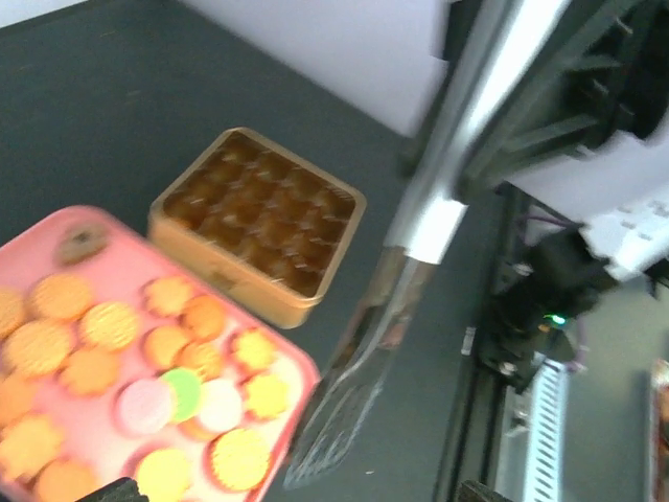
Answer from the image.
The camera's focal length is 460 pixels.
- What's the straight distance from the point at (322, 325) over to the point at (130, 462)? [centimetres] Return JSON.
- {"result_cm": 22.3}
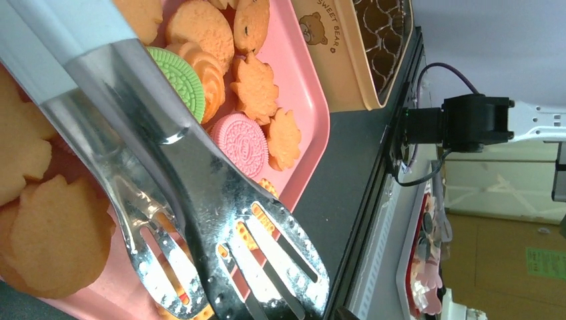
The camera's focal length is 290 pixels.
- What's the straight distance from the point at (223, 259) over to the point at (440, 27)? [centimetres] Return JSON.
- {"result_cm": 77.3}
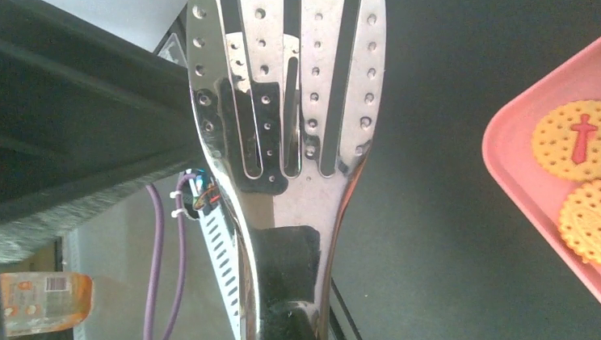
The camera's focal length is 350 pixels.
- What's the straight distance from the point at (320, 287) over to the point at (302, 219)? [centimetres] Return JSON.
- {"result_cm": 1.7}
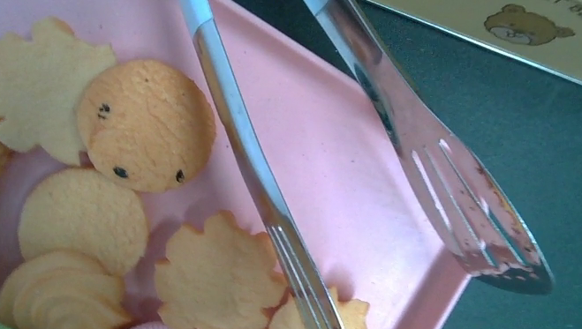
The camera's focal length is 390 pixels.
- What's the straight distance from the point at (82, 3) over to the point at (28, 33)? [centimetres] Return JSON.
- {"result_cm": 2.0}
